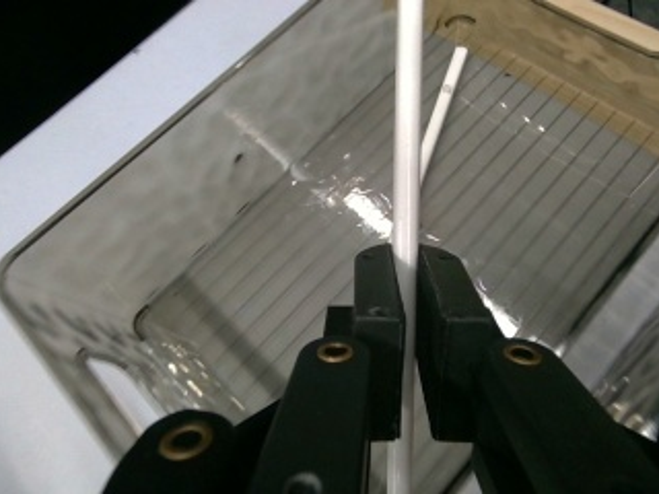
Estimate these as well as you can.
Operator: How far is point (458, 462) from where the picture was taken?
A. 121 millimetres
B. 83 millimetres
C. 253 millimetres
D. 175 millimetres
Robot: D
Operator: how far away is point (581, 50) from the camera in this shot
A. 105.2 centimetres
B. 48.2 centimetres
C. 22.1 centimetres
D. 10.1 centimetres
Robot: C
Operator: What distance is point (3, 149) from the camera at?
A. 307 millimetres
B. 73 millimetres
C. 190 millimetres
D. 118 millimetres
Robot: A
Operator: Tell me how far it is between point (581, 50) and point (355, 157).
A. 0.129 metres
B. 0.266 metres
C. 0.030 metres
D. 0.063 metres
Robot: A
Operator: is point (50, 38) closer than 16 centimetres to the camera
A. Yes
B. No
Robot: B
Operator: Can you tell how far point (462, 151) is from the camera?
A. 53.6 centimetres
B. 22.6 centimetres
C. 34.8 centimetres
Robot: B
